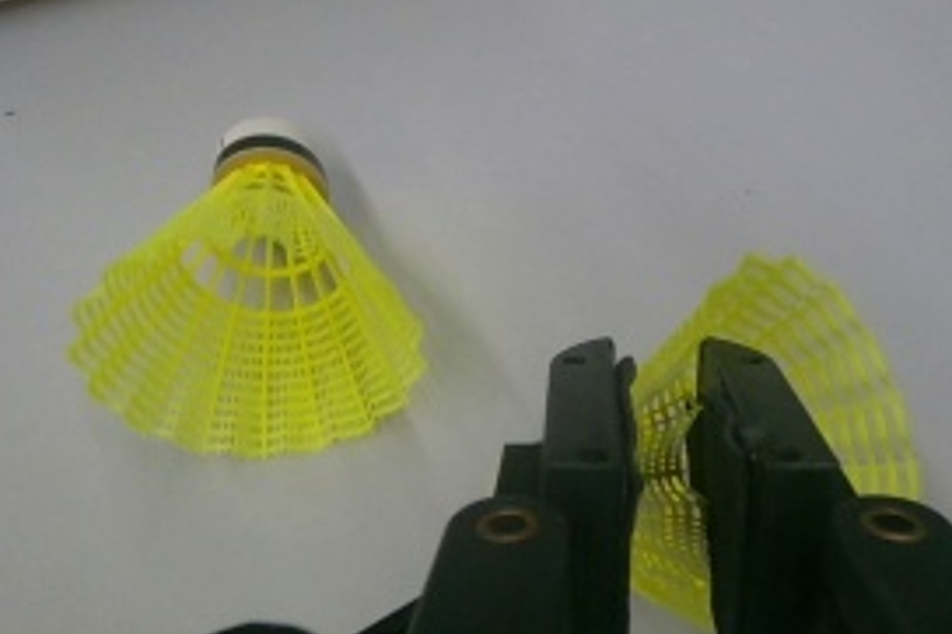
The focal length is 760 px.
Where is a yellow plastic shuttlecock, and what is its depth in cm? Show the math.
Position in the image: (246, 345)
Edge pixels: (166, 437), (348, 233)
Size in the image = √((348 − 166)² + (437 − 233)²) = 273 px
Actual size ≈ 6.2 cm
Depth = focal length × actual size ÷ size in the image = 760 × 6.2 ÷ 273 = 17.3 cm
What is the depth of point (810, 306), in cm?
18.9
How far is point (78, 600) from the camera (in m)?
0.162
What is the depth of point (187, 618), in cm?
16.1
